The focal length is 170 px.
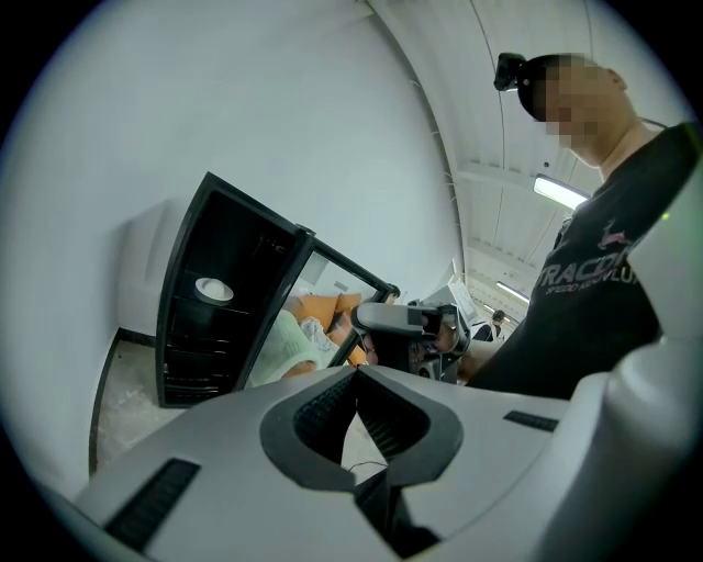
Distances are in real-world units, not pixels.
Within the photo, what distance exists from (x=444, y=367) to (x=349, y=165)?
122.4 cm

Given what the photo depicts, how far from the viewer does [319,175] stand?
90.2cm

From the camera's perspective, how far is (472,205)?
2.103 m

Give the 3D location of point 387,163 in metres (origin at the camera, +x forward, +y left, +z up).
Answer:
(1.164, -0.282, 0.976)

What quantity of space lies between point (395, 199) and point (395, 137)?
536 mm

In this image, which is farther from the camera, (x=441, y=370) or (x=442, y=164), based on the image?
(x=442, y=164)

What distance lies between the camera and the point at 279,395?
65 mm

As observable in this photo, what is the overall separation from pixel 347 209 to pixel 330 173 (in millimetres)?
285

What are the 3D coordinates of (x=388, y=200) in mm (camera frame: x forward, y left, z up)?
(1354, -315, 726)

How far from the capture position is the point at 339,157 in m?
0.924

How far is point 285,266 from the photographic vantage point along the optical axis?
50.3 centimetres

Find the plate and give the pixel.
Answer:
(214, 289)

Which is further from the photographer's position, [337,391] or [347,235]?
[347,235]

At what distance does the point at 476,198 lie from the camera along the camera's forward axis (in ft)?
6.305

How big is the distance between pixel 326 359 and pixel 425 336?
0.550m

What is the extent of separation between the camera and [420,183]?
1.501 meters

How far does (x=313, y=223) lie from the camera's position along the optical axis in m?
1.041

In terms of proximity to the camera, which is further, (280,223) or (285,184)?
(285,184)
